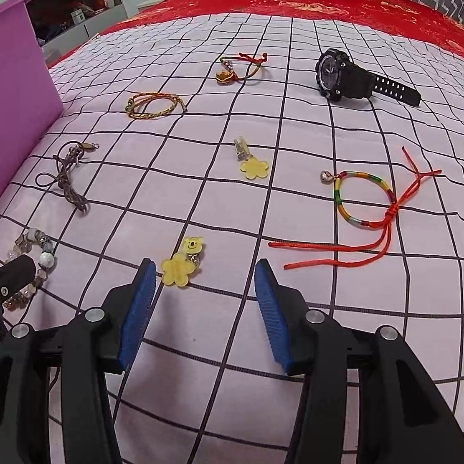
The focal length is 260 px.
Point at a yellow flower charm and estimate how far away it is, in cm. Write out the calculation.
Position in the image: (255, 168)
Endpoints: (241, 163), (267, 174)
Size in the image = √((267 − 241)² + (174 − 163)²) = 28 px
Actual size ≈ 2.1 cm
Distance = focal length × actual size ÷ size in the image = 260 × 2.1 ÷ 28 = 19.5 cm
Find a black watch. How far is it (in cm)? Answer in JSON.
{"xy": [341, 78], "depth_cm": 19.7}
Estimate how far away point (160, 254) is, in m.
0.154
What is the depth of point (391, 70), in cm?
25.7
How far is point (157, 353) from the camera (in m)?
0.119
